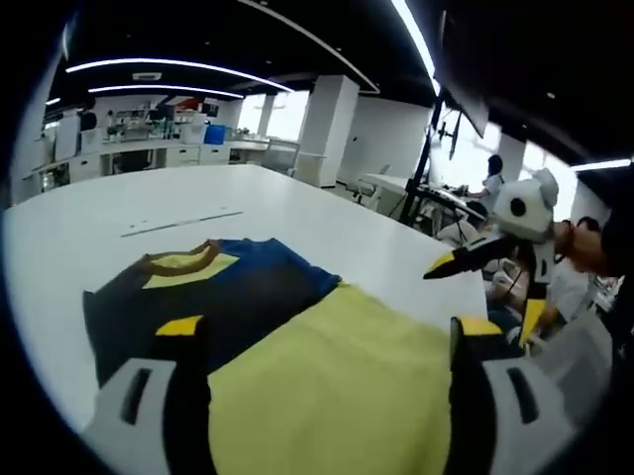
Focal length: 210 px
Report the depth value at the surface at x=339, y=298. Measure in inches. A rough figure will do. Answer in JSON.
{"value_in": 11}
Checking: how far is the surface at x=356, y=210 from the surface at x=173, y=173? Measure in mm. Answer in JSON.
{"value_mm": 742}
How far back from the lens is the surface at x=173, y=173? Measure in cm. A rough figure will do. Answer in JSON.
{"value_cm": 66}
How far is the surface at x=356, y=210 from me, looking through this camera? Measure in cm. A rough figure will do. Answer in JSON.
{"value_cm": 72}
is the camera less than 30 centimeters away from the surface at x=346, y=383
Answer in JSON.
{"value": true}
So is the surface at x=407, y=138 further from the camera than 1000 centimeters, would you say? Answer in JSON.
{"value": false}
